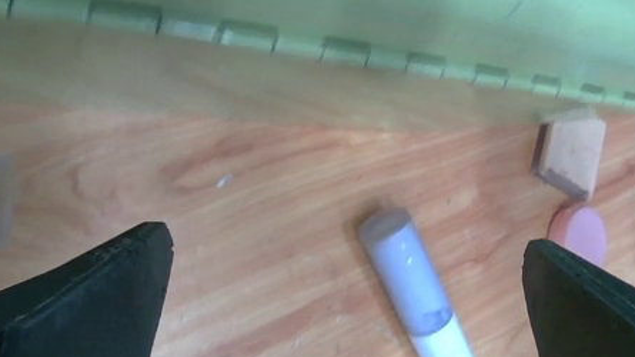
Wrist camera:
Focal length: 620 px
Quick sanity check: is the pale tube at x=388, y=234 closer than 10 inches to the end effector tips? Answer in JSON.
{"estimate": true}

